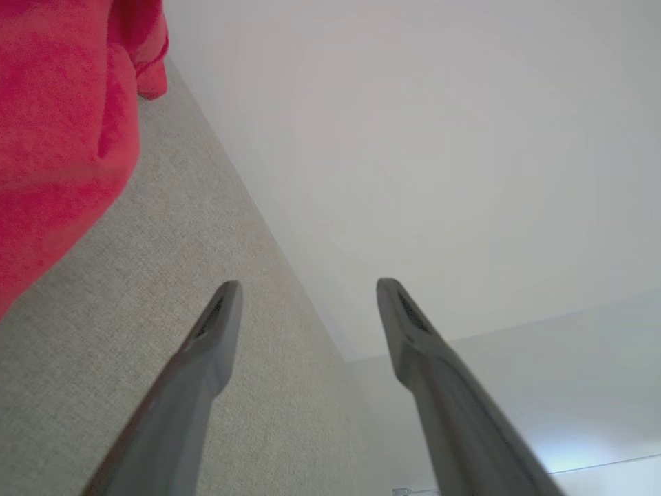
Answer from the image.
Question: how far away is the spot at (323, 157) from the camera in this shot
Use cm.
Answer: Roughly 52.3 cm

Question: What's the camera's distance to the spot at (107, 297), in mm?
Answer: Roughly 177 mm

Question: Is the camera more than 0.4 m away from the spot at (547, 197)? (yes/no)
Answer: Yes

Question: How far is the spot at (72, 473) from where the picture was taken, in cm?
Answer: Roughly 14.2 cm

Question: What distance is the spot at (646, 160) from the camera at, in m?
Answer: Roughly 0.527 m

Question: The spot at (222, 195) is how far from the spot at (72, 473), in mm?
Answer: Roughly 248 mm

